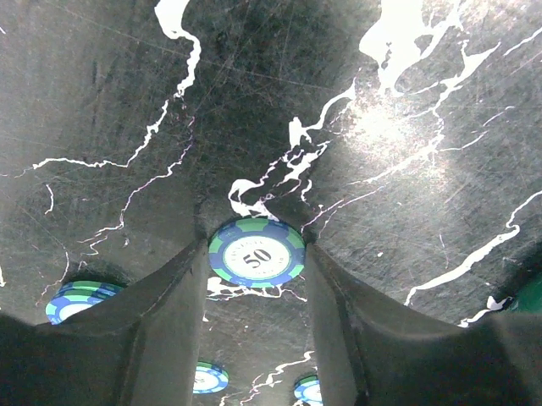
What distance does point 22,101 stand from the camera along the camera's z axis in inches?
4.14

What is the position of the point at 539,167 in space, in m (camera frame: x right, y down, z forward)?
(0.089, -0.012, 0.122)

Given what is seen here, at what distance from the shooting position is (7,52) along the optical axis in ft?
0.314

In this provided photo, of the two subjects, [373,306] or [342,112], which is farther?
[342,112]

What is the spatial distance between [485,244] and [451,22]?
92mm

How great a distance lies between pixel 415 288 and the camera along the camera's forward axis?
167 millimetres

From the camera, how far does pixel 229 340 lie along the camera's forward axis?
0.198m

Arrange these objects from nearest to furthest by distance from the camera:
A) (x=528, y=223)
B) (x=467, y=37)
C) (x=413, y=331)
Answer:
(x=413, y=331) → (x=467, y=37) → (x=528, y=223)

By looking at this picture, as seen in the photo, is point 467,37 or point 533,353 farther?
point 467,37

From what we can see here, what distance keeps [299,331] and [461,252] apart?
0.089 meters

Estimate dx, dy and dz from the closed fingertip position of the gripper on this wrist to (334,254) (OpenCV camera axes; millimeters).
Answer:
(32, 2, 2)

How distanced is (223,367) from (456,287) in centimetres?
14.0

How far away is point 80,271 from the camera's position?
0.158 meters

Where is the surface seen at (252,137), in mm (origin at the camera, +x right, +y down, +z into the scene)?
(-6, -20, 114)

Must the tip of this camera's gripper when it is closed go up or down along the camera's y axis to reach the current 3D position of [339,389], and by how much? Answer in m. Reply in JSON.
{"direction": "down", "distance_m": 0.026}

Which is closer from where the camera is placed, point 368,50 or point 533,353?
point 533,353

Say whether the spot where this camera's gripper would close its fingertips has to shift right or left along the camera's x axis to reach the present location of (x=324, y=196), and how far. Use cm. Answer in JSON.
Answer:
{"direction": "right", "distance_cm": 2.5}

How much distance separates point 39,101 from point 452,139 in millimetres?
125

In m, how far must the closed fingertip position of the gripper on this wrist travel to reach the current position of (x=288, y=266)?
0.015

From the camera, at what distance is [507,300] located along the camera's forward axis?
0.174 m

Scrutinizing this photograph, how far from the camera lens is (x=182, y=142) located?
115 millimetres

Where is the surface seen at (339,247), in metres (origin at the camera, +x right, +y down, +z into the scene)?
(0.027, 0.018, 0.148)

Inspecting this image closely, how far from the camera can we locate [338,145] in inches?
4.57

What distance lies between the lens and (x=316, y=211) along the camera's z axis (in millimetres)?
135

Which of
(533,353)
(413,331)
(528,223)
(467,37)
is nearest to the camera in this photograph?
(533,353)

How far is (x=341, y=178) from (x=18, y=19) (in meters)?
0.102

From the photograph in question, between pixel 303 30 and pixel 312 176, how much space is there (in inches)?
1.86
